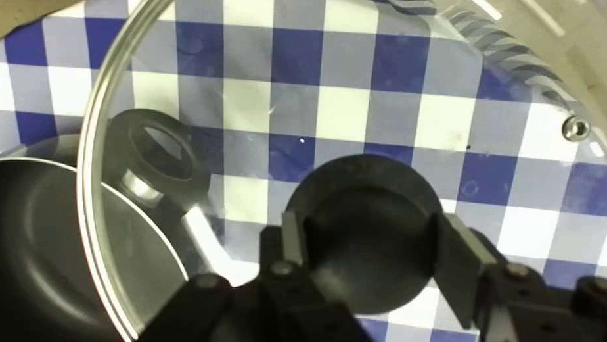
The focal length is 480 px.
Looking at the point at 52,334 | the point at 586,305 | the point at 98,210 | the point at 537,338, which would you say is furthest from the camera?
the point at 52,334

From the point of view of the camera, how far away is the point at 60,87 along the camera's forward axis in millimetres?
426

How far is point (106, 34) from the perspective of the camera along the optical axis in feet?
1.332

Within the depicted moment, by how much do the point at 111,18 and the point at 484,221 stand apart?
0.358 m

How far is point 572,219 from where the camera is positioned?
15.97 inches

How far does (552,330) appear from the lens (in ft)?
0.322

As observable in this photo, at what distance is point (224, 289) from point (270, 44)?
1.001 feet

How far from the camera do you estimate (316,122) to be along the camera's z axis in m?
0.405

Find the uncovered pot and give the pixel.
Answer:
(21,273)

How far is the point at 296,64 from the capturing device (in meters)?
0.392

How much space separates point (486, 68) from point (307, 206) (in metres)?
0.264

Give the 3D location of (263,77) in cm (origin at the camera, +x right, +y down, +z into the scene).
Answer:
(-3.4, -7.7, 39.9)

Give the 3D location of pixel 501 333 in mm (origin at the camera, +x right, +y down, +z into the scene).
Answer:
(44, 36, 109)

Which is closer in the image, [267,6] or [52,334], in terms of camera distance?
[267,6]

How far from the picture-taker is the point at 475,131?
0.391 meters

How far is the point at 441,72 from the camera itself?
0.380 meters

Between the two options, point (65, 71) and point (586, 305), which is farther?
point (65, 71)

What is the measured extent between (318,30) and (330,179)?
0.783ft
